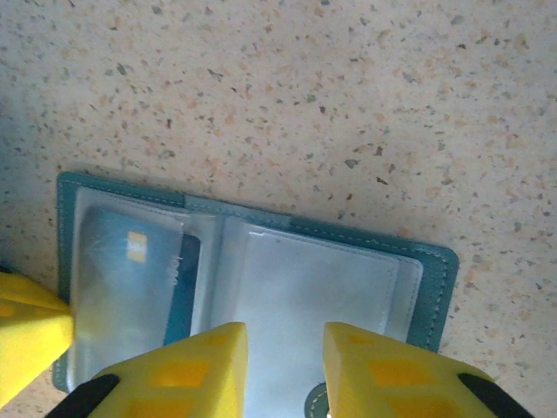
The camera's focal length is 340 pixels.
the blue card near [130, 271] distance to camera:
0.13 m.
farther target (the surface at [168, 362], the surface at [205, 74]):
The surface at [205, 74].
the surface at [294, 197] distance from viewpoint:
0.12 m.
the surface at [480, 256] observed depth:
0.11 m.
